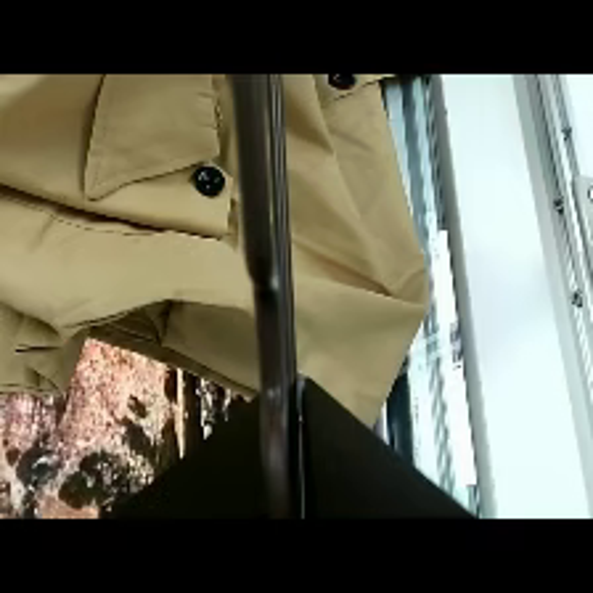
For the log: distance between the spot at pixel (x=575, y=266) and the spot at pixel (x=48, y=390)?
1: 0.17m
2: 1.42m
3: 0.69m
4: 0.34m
4
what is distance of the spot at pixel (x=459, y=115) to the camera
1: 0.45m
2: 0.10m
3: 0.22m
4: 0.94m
1
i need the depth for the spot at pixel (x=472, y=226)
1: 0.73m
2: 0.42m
2
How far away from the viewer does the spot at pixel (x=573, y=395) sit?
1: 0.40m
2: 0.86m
1
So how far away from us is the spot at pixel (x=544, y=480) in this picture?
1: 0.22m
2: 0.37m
2
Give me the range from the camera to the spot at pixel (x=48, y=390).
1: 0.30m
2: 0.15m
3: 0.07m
1
